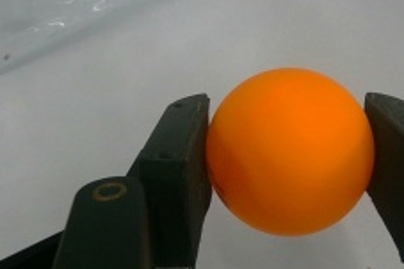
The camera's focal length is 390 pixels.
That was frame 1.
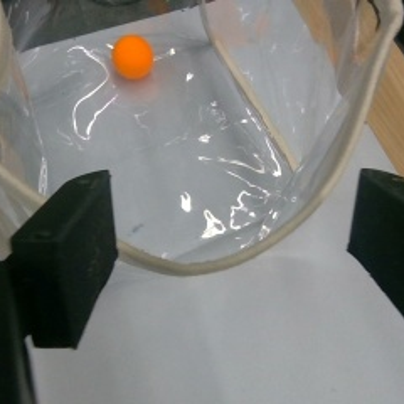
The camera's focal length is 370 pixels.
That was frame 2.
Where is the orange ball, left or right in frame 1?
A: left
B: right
B: right

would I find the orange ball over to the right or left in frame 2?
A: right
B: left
B: left

